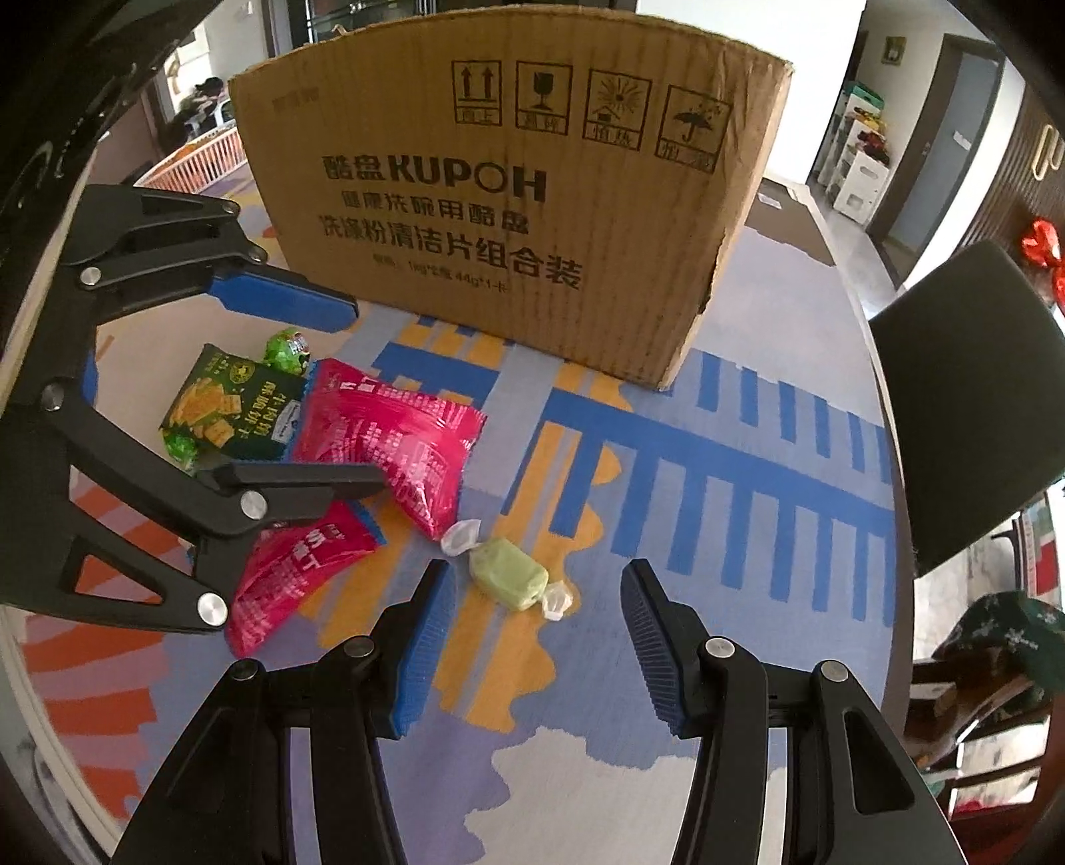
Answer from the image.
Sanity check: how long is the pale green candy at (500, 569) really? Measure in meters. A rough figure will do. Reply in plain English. Taking its longest dimension, the pale green candy at (500, 569) measures about 0.03 m.
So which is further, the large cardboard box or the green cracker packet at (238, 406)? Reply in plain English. When the large cardboard box and the green cracker packet at (238, 406) are compared by camera distance, the farther is the green cracker packet.
